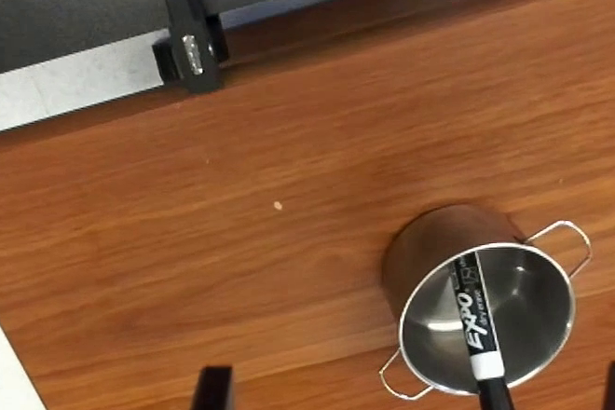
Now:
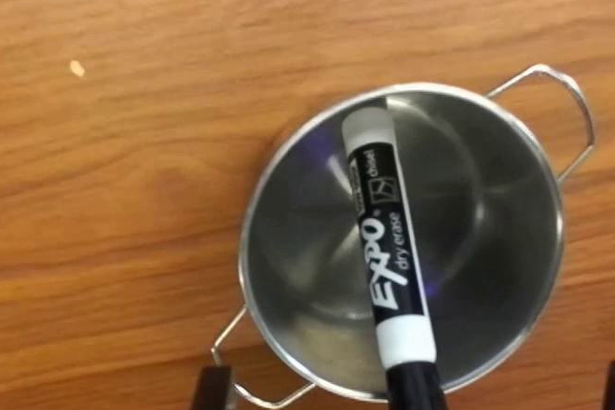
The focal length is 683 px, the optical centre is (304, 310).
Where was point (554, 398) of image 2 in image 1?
[567, 362]
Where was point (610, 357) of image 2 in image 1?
[602, 336]
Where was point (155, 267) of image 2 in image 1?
[323, 310]
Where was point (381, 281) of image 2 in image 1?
[472, 332]
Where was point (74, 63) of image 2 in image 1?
[276, 203]
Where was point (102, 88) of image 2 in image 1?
[292, 215]
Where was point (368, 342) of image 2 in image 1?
[456, 349]
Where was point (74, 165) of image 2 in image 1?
[275, 258]
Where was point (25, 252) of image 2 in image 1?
[246, 308]
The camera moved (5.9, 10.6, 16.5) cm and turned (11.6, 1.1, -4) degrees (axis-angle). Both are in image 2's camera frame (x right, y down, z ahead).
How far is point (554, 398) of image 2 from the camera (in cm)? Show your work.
Same point in image 1: (567, 362)
Lens distortion: small
Without the rotation = (567, 362) rotated by (-11.6, -1.1, 4) degrees = (553, 523)
Parallax in y = 523 − 398 = 125 px
Pixels from centre = 523 − 310 = 213 px
Depth = (focal length × move down − pixels from centre × move ahead) / parallax = (683 × 10.6 − 213 × 16.5) / 125 = (7239.8 − 3514.5) / 125 = 3725.3 / 125 = 29.8 cm
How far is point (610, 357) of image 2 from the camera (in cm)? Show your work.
Same point in image 1: (602, 336)
Lens distortion: small
Without the rotation = (602, 336) rotated by (-11.6, -1.1, 4) degrees = (588, 498)
Parallax in y = 498 − 357 = 141 px
Pixels from centre = 498 − 310 = 188 px
Depth = (focal length × move down − pixels from centre × move ahead) / parallax = (683 × 10.6 − 188 × 16.5) / 141 = (7239.8 − 3102) / 141 = 4137.8 / 141 = 29.3 cm
